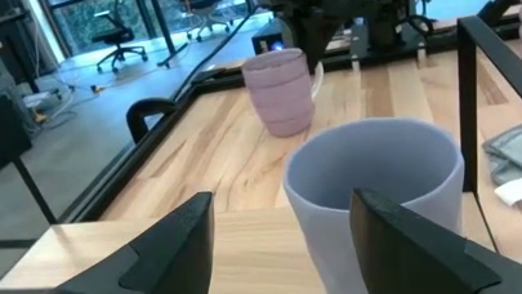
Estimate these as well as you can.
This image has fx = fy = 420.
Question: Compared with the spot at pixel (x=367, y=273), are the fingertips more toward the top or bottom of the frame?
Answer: top

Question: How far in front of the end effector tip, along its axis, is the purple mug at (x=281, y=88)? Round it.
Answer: about 0.44 m

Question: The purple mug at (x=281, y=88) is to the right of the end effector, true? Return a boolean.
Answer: true

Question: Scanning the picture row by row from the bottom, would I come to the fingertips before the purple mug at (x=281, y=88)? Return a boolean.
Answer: true

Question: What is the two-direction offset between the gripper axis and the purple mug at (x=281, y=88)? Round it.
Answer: 0.04 m right, then 0.07 m down

